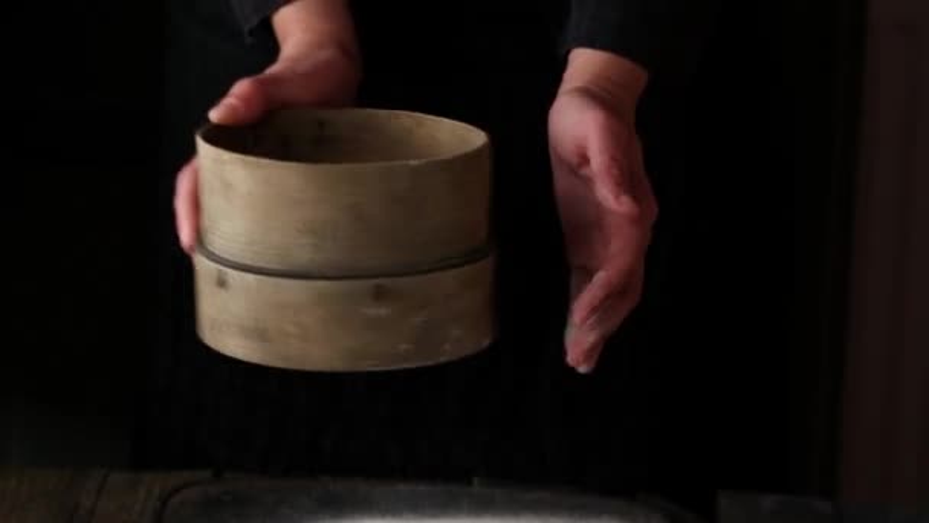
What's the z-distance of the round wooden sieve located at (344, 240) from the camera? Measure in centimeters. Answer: 154.2
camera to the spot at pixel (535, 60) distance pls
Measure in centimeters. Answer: 203.5
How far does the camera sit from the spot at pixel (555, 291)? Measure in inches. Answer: 83.6
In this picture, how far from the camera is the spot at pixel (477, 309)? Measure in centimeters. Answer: 163.3
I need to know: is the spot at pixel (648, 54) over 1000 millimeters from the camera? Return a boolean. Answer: true
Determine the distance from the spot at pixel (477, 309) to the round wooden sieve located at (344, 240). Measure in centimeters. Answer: 13.1
